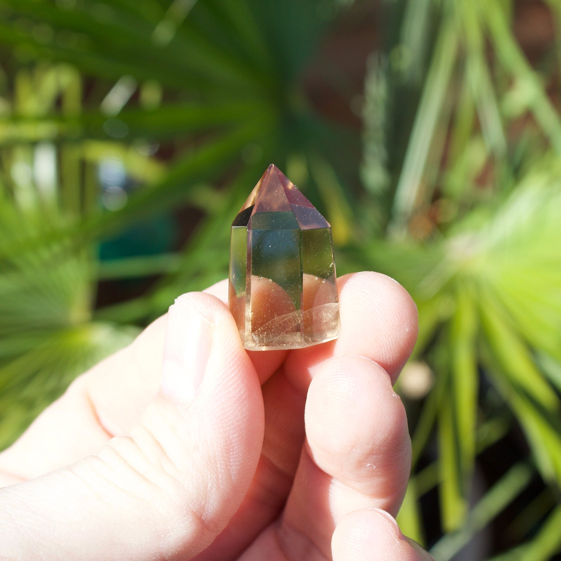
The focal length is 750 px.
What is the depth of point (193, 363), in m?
0.122
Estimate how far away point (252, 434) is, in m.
0.122
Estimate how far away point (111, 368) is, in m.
0.149
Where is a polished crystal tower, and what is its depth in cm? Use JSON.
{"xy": [282, 270], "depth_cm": 12.3}
